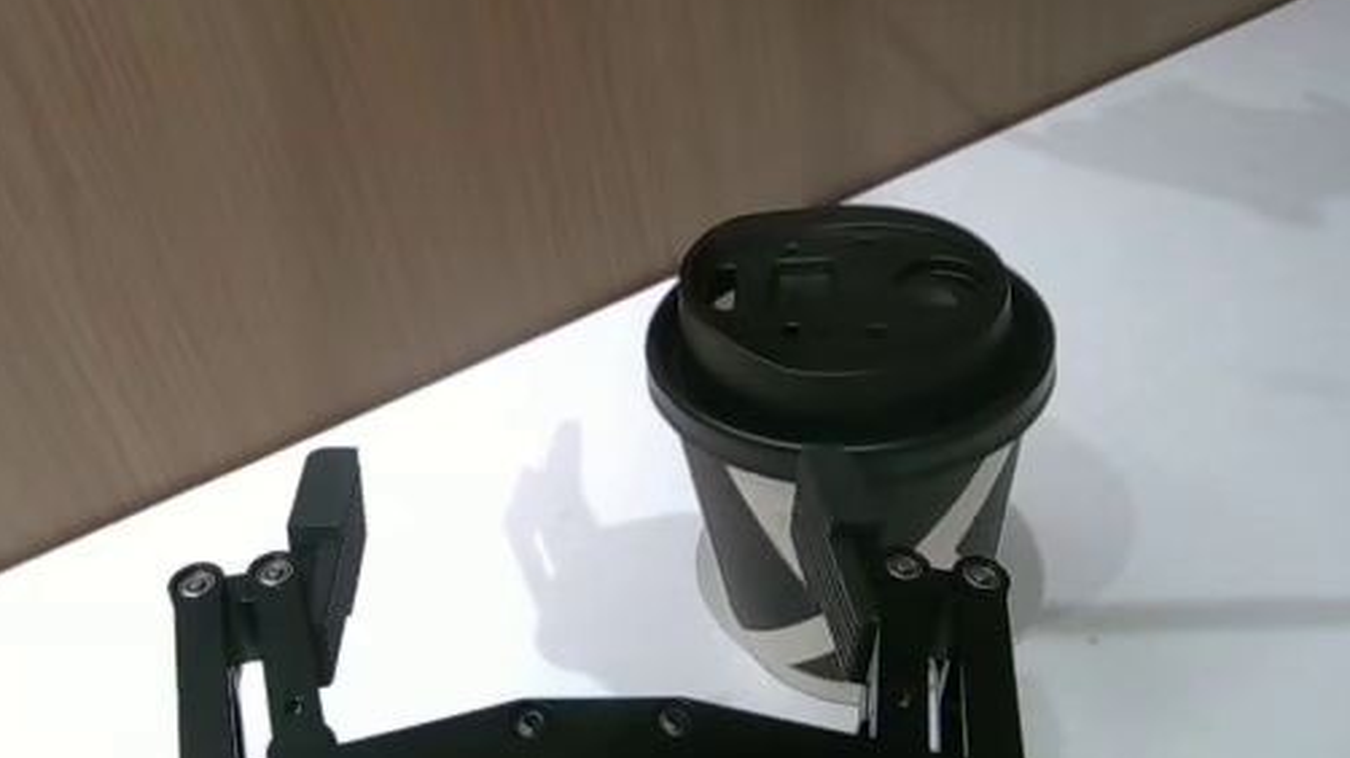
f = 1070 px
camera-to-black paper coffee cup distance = 9 in.
